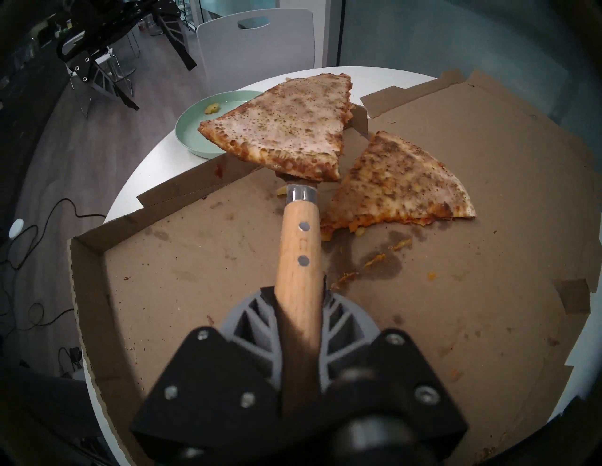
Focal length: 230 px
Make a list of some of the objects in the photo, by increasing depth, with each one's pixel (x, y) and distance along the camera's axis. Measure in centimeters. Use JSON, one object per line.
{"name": "pizza slice", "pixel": [295, 127], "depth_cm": 17.8}
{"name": "cardboard pizza box", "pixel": [496, 301], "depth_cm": 20.8}
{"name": "pizza slice", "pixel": [394, 179], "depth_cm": 28.2}
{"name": "green plate", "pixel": [186, 132], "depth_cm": 36.3}
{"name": "gray plastic chair", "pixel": [238, 50], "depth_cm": 75.5}

